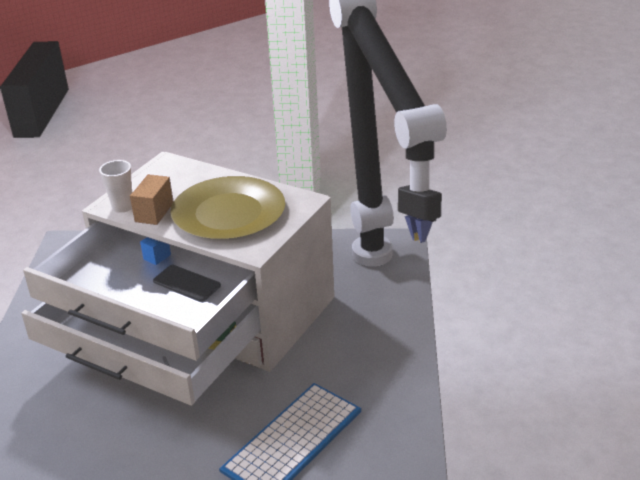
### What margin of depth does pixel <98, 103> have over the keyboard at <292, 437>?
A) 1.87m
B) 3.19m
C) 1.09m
B)

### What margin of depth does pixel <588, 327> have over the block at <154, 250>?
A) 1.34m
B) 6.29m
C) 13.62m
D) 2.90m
A)

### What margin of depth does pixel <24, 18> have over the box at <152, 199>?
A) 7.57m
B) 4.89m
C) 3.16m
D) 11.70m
C)

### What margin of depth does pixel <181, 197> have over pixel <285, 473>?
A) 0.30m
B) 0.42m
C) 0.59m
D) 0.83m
A)

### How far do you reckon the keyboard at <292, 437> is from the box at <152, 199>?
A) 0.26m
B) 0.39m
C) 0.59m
C)

